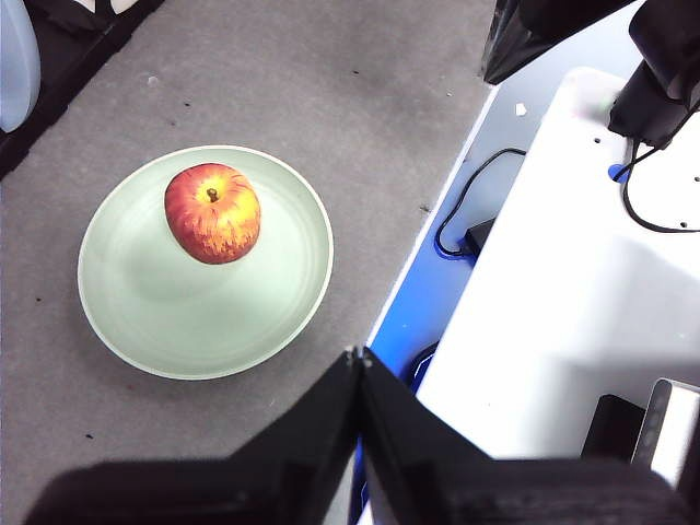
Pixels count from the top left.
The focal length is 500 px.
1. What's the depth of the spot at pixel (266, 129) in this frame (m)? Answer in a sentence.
The spot at pixel (266, 129) sits 0.46 metres from the camera.
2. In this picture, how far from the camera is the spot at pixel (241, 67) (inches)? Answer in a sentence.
From the lens, the spot at pixel (241, 67) is about 19 inches away.
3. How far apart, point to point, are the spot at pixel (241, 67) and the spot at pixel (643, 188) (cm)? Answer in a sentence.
The spot at pixel (241, 67) and the spot at pixel (643, 188) sit about 39 centimetres from each other.
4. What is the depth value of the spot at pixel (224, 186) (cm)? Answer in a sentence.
The spot at pixel (224, 186) sits 33 centimetres from the camera.
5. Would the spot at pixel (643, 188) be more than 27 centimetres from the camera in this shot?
yes
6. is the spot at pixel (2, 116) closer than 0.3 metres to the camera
no
